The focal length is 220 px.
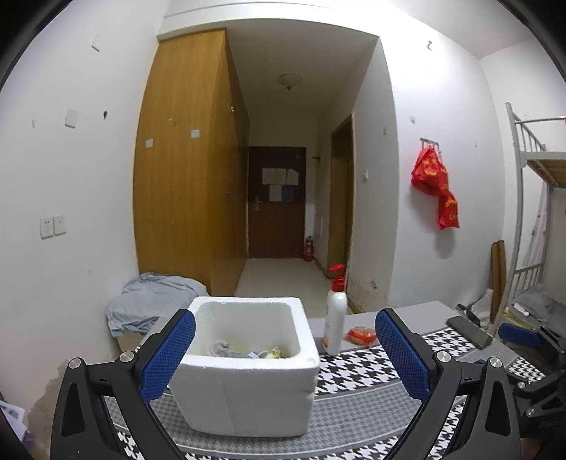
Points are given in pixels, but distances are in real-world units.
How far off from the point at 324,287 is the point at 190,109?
2.442 m

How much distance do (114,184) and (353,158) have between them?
83.65 inches

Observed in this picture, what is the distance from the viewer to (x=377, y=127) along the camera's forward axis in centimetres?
148.0

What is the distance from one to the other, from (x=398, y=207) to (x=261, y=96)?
98.77 inches

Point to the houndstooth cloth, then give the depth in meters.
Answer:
(354, 374), 0.364 meters

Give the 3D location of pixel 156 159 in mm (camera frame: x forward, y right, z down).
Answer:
(1240, -892, -601)

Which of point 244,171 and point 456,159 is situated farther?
point 244,171

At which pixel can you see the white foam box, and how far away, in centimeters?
(247, 382), 19.6 centimeters

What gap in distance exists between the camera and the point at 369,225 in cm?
179.5

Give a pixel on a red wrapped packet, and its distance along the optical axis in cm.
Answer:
[361, 335], 46.9 cm

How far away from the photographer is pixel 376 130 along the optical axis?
1.501 meters

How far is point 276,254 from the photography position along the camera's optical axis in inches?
160.49

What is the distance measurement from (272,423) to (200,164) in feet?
4.642

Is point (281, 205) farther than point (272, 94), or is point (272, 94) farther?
point (281, 205)

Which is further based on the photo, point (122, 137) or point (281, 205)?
point (281, 205)

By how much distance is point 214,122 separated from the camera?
1.327 metres

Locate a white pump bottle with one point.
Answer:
[335, 320]

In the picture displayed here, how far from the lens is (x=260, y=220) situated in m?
3.934

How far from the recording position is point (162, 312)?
39.69 inches

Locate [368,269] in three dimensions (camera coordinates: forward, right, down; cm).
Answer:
(181.0, 73.8, 20.2)

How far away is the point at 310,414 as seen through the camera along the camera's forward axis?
0.220m
